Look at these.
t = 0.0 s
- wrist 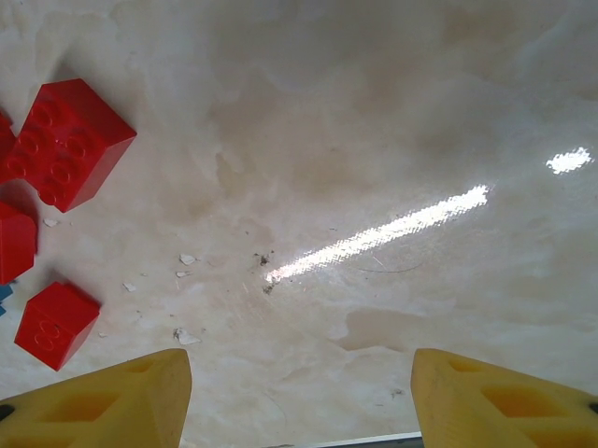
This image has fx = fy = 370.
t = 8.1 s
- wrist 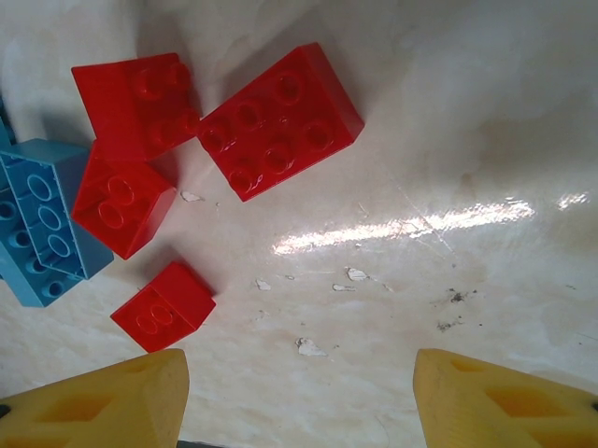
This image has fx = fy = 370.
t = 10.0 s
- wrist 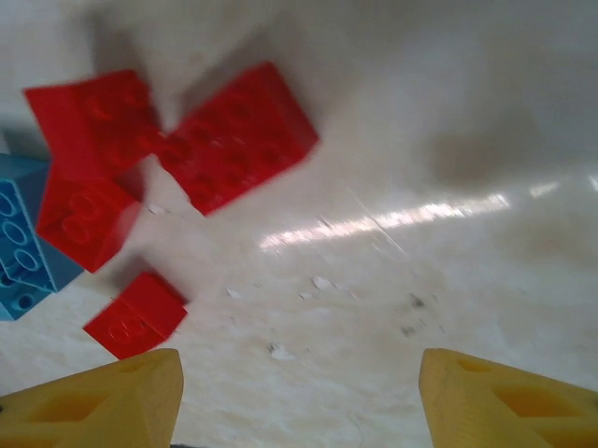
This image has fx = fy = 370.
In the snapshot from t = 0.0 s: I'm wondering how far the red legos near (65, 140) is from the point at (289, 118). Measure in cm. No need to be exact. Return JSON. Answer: {"result_cm": 9}
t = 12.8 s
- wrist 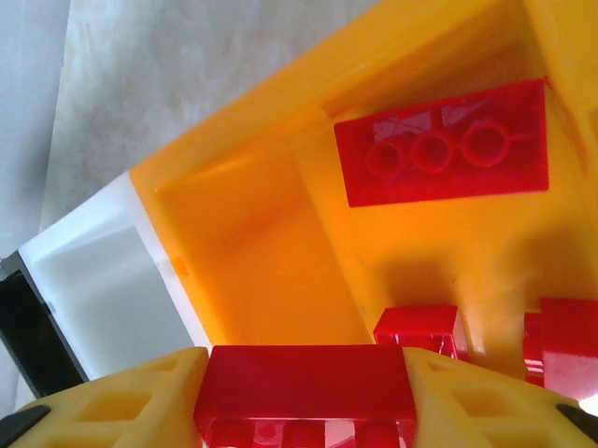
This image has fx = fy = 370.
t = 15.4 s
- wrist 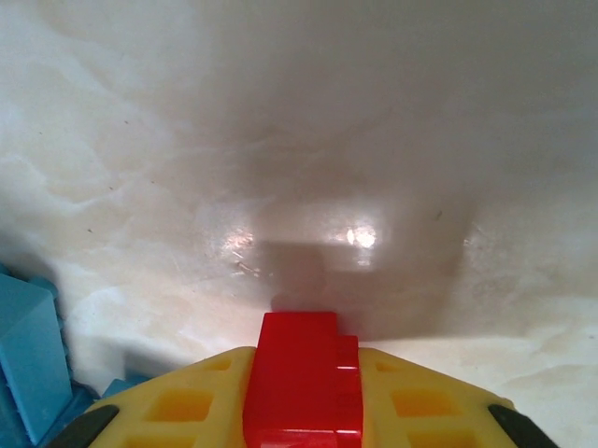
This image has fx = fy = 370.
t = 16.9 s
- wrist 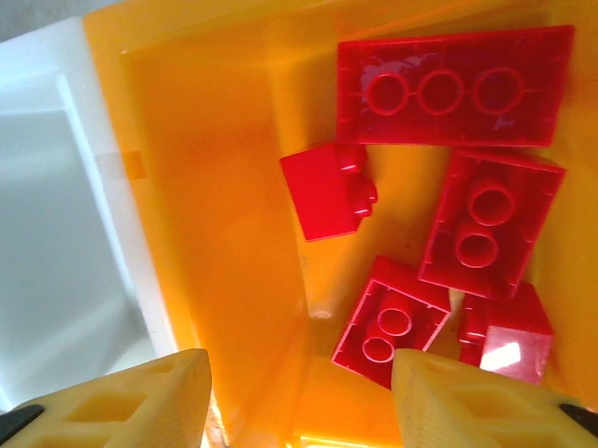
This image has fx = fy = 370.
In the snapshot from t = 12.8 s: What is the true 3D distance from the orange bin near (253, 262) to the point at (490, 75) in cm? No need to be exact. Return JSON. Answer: {"result_cm": 10}
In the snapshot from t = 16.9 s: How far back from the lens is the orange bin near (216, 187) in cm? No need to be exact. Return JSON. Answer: {"result_cm": 11}
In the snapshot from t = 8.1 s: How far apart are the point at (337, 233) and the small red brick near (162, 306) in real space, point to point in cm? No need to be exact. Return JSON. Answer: {"result_cm": 9}
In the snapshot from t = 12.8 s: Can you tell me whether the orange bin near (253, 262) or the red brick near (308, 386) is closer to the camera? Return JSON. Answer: {"result": "red brick"}
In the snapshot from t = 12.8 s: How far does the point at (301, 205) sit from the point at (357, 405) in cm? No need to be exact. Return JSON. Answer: {"result_cm": 9}
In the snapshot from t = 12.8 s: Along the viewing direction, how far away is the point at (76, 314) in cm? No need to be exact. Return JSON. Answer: {"result_cm": 19}
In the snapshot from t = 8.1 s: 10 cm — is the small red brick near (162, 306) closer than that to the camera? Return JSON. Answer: {"result": false}
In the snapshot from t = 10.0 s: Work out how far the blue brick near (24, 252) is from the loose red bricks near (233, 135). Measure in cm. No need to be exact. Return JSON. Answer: {"result_cm": 14}
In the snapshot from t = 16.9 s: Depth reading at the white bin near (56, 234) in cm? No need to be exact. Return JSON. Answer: {"result_cm": 18}
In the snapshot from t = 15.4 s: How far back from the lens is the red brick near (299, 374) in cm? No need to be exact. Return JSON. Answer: {"result_cm": 8}
